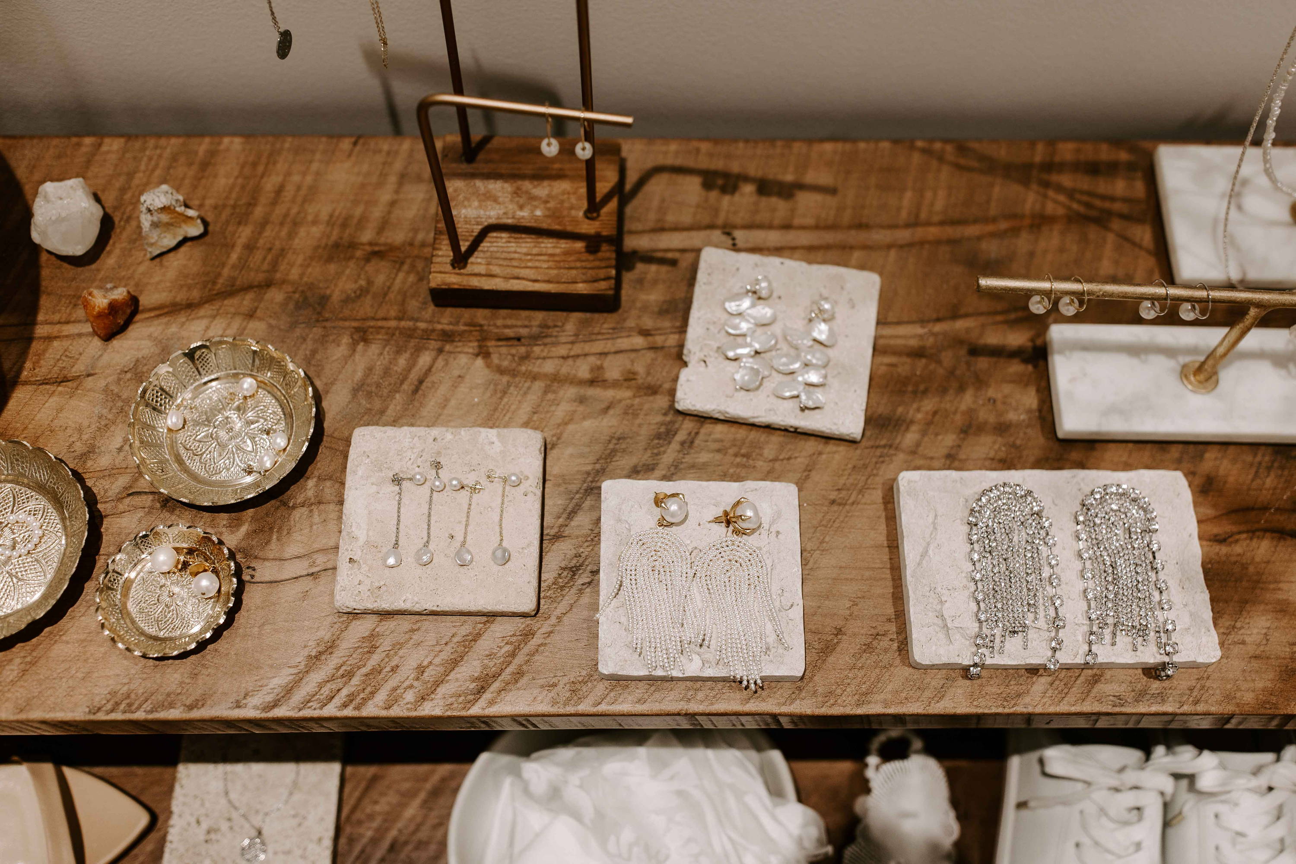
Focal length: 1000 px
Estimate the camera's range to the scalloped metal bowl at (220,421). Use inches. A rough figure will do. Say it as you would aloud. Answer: twenty inches
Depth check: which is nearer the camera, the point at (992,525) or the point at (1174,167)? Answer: the point at (992,525)
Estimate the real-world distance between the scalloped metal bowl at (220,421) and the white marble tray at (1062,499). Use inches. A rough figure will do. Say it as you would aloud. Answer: seventeen inches
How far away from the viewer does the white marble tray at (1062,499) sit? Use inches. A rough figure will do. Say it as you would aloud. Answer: twenty inches
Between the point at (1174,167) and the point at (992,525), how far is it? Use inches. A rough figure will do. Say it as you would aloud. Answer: ten inches
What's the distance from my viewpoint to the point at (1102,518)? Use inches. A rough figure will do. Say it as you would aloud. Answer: twenty inches
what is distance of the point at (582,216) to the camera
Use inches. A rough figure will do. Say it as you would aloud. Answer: twenty-two inches
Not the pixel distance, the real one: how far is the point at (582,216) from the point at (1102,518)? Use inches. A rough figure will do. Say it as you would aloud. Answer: twelve inches
